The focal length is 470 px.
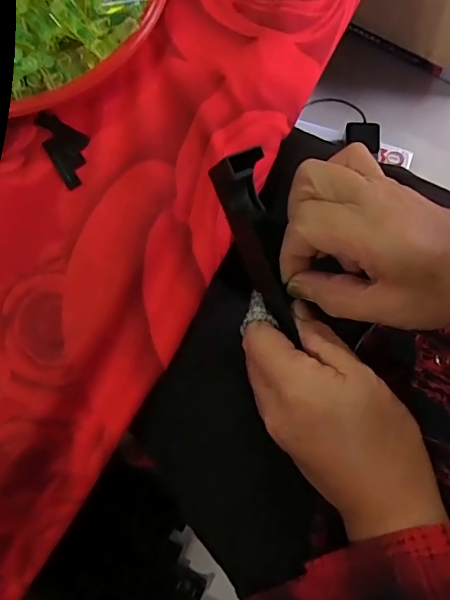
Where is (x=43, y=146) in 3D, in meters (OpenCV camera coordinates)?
(-0.136, -0.115, 0.353)

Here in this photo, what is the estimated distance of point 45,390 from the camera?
0.311 meters

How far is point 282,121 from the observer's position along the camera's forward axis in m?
0.384

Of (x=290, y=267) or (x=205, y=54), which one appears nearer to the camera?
(x=290, y=267)

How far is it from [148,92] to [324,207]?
19.4cm

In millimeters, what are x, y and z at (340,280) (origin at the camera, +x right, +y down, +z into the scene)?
(63, -11, 257)

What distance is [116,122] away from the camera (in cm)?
35.6

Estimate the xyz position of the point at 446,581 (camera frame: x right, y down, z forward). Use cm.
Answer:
(10.0, 12.7, 21.4)

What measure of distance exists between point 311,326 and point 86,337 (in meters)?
0.153

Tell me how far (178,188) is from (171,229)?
31mm

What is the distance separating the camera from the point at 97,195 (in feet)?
1.125

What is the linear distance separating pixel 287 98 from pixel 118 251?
18.6 cm

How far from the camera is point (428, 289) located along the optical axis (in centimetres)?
22.9

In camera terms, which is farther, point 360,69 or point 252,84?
point 360,69

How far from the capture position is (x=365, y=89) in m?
0.953

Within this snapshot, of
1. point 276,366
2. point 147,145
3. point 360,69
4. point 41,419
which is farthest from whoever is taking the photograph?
point 360,69

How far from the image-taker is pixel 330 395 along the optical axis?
0.243 m

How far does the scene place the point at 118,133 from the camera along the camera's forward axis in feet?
1.163

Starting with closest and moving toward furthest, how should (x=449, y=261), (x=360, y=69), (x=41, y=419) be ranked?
(x=449, y=261) < (x=41, y=419) < (x=360, y=69)

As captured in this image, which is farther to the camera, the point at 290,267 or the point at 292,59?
the point at 292,59

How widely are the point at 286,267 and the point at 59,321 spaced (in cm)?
16.0

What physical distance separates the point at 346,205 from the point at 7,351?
9.36 inches

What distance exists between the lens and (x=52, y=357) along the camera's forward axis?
31.4cm
